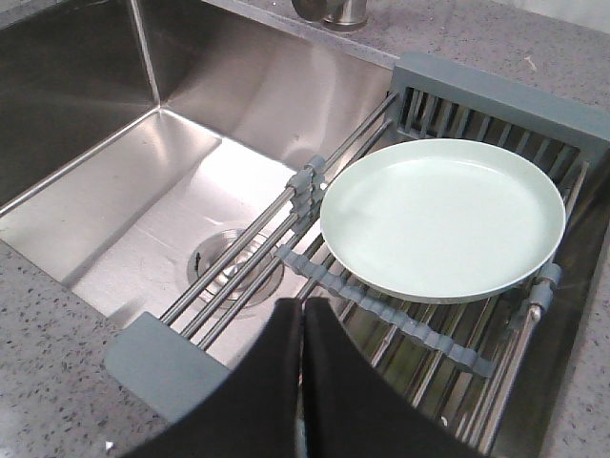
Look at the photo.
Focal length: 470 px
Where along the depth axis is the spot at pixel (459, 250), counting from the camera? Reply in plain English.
The spot at pixel (459, 250) sits 14.4 in from the camera.
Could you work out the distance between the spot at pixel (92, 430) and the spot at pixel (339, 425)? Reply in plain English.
A straight line from the spot at pixel (92, 430) to the spot at pixel (339, 425) would be 8.2 in long.
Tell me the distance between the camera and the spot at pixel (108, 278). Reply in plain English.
The spot at pixel (108, 278) appears at a camera distance of 21.2 in.
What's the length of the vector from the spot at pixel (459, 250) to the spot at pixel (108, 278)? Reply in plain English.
Straight-line distance, the spot at pixel (459, 250) to the spot at pixel (108, 278): 15.3 in.
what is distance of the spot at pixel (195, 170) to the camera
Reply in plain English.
Seen from the camera, the spot at pixel (195, 170) lies at a depth of 25.9 in.
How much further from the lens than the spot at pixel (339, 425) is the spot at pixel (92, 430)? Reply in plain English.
From the viewpoint, the spot at pixel (92, 430) is farther than the spot at pixel (339, 425) by approximately 6.4 in.
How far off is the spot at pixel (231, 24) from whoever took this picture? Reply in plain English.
Measured from the camera, the spot at pixel (231, 24) is 22.0 in away.
